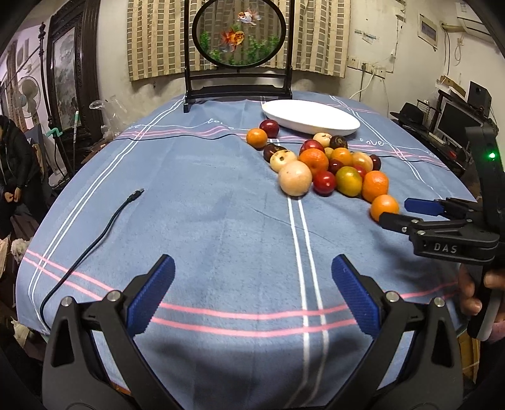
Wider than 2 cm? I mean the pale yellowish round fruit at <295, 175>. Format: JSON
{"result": true}
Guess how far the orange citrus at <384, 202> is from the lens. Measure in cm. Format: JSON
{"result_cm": 19.2}
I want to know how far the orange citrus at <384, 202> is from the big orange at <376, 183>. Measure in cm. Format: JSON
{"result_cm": 3.4}
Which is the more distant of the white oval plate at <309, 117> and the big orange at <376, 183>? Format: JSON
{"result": "white oval plate"}
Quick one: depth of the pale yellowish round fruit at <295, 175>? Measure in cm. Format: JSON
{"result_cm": 22.7}
